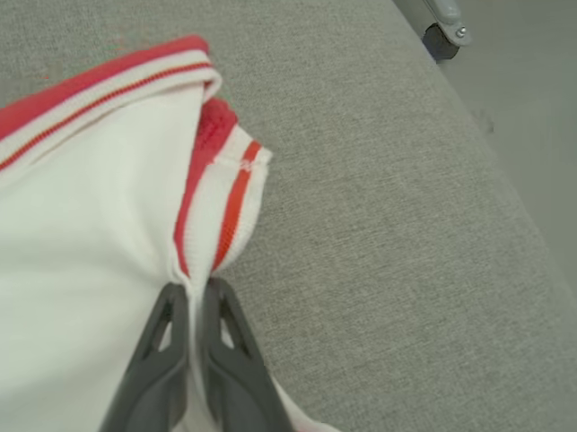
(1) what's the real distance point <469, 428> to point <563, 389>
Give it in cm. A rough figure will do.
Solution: 5
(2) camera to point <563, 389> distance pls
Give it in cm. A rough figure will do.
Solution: 22
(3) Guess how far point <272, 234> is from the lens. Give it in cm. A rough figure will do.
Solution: 19
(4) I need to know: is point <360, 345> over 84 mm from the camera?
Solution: yes
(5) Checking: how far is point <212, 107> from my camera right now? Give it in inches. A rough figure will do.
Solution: 6
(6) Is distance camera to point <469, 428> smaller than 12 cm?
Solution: no
